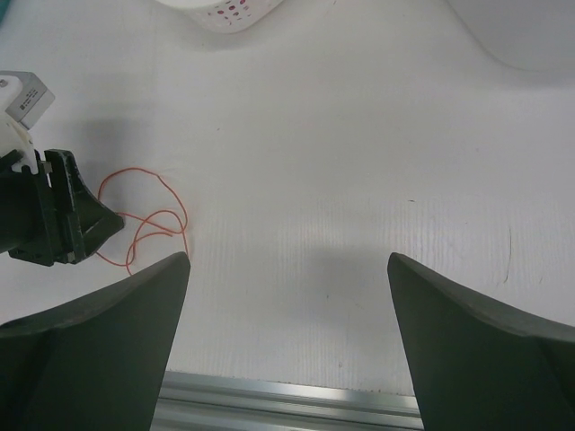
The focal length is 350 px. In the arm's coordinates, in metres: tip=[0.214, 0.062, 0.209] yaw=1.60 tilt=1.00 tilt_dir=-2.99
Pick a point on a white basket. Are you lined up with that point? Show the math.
White basket: pixel (216, 15)
Spot straight below the gripper: (327, 258)
Offset right in the image: about -0.095 m
Offset up in the image: about 0.230 m
Image right, in the arm's axes = (cos(yaw), sin(yaw)) = (cos(1.60), sin(1.60)) = (-0.029, 1.000)
Image up, in the arm's axes = (-sin(yaw), cos(yaw)) = (-1.000, -0.029)
Move = offset right * image right + offset up * image up = -0.095 * (-0.029, 1.000) + 0.230 * (-1.000, -0.029) = (-0.227, -0.102) m
Goal = tip + move = (0.214, 0.062) + (-0.227, -0.102) = (-0.013, -0.040) m
Length of the move = sqrt((-0.227)^2 + (-0.102)^2) = 0.249 m
Lined up (within 0.02 m)? 0.249 >= 0.02, so no
